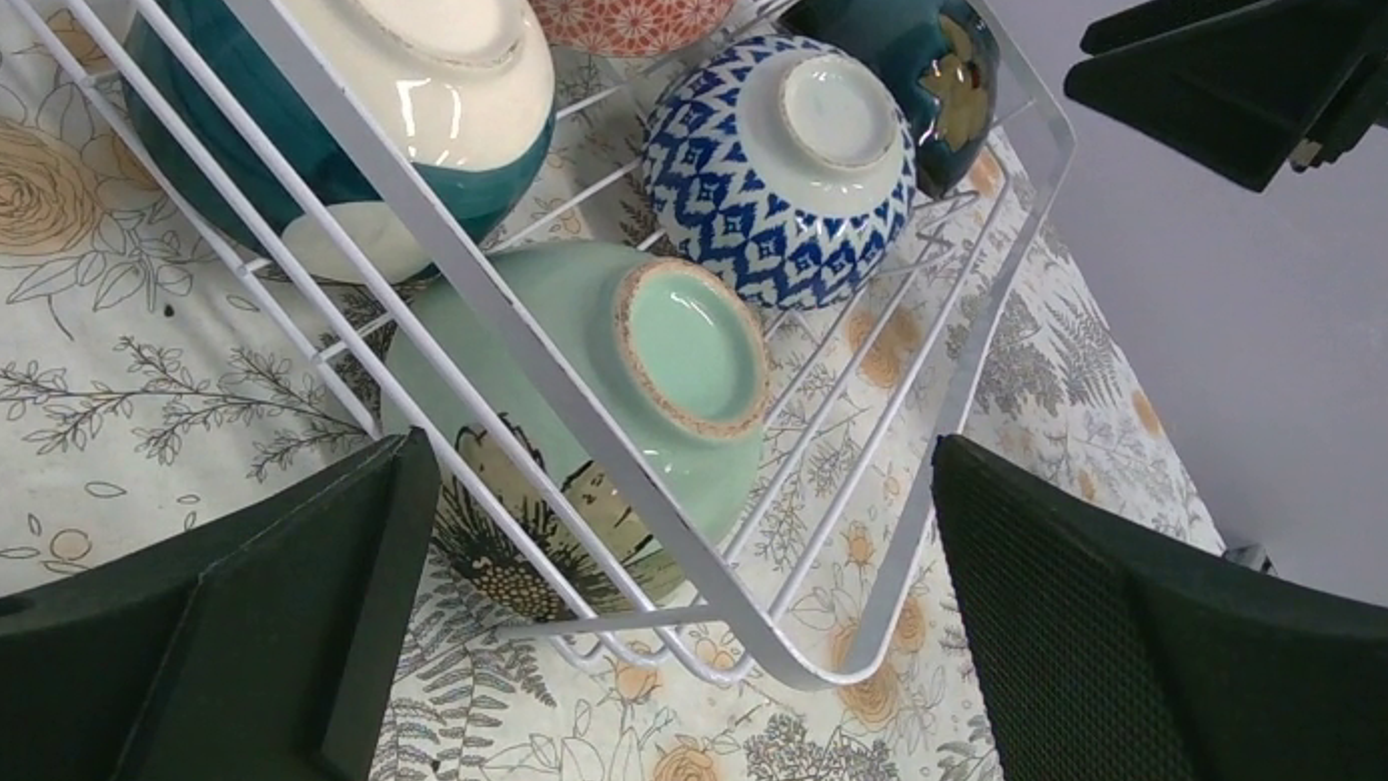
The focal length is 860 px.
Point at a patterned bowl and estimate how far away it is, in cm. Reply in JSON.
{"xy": [776, 145], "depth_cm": 30.9}
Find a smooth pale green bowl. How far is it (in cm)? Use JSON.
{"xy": [645, 321], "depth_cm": 21.9}
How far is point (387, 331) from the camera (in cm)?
27.0
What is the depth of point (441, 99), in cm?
21.2
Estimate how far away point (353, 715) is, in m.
0.11
